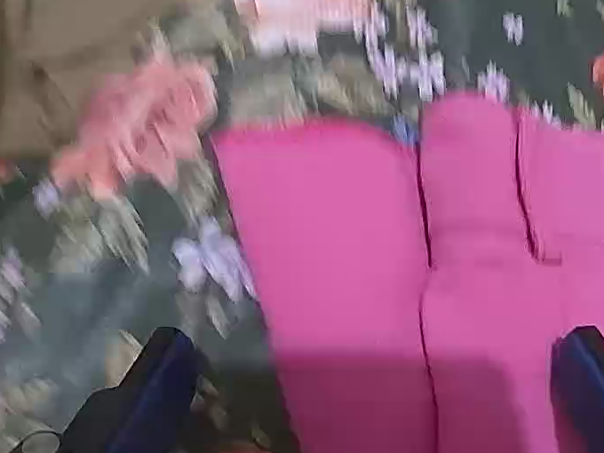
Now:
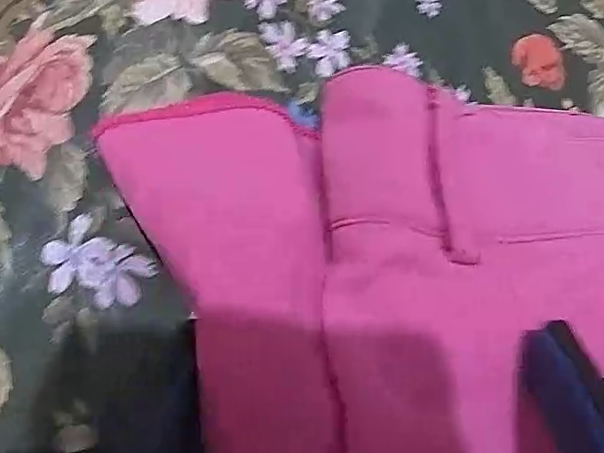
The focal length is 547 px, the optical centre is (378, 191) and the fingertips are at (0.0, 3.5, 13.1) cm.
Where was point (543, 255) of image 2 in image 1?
out of view
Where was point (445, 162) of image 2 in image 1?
[532, 178]
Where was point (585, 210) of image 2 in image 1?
out of view
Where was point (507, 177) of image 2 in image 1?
[591, 185]
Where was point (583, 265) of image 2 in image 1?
out of view
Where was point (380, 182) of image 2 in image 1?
[474, 197]
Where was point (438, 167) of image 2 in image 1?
[525, 182]
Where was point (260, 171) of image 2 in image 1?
[367, 184]
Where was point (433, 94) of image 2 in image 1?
[519, 122]
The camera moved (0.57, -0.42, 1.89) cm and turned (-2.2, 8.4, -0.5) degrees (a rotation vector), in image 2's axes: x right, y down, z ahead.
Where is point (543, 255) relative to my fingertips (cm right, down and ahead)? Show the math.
Same point in image 1: out of view, so can't triangulate
Depth ≈ 13.3 cm
Right of the camera ≈ 4.2 cm
Down from the camera ≈ 1.6 cm
Offset = (right, down, depth) − fingertips = (4.2, 1.6, 13.3) − (0.0, 3.5, 13.1) = (4.2, -1.9, 0.2) cm
Between the fingers? maybe
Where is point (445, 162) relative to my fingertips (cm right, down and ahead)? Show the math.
Same point in image 1: (532, 178)
Lens distortion: small
Corrected for the turn = (532, 178) rotated by (2.2, -8.4, 0.5) degrees = (449, 159)
Parallax in x = 449 − 445 = 4 px, too small to triangulate
Depth ≈ 13.6 cm
Right of the camera = (x − centre x) × depth / focal length = (445 − 378) × 13.6 / 547 = 1.7 cm
Down from the camera = (y − centre y) × depth / focal length = (162 − 191) × 13.6 / 547 = -0.7 cm
Offset = (right, down, depth) − fingertips = (1.7, -0.7, 13.6) − (0.0, 3.5, 13.1) = (1.7, -4.2, 0.5) cm
Between the fingers? no
